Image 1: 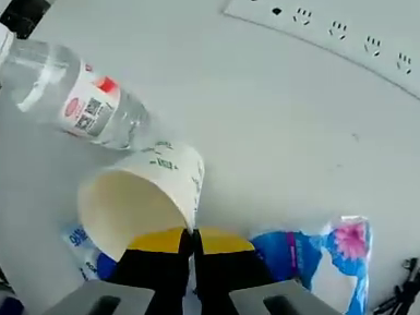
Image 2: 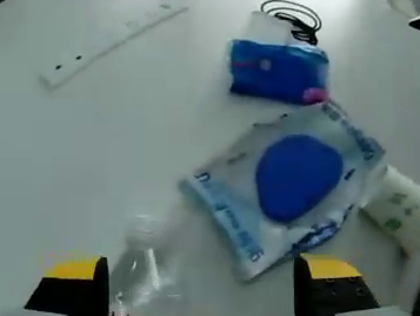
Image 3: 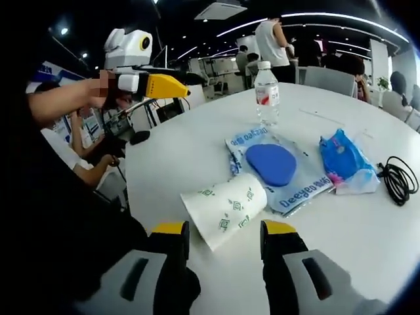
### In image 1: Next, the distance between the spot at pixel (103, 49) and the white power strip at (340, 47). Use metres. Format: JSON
{"answer_m": 0.313}

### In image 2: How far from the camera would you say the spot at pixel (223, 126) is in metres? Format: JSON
{"answer_m": 0.274}

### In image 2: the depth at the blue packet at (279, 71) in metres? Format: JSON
{"answer_m": 0.287}

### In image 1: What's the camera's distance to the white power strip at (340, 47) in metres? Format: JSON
{"answer_m": 0.200}

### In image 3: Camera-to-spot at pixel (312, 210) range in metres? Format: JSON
{"answer_m": 0.156}

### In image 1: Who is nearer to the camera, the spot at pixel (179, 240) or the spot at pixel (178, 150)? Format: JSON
{"answer": "spot at pixel (179, 240)"}

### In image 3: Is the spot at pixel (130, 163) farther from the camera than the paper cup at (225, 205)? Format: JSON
{"answer": true}

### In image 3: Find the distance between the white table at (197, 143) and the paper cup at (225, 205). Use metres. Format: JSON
{"answer_m": 0.253}

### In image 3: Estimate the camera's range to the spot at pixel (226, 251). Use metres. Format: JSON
{"answer_m": 0.142}

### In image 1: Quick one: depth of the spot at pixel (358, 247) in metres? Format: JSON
{"answer_m": 0.145}

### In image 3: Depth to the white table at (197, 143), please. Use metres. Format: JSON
{"answer_m": 0.365}

